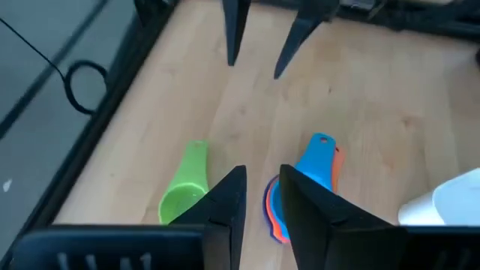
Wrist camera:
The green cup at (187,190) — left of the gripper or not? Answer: yep
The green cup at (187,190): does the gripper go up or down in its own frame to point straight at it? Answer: down
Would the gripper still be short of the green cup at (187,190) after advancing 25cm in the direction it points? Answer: nope
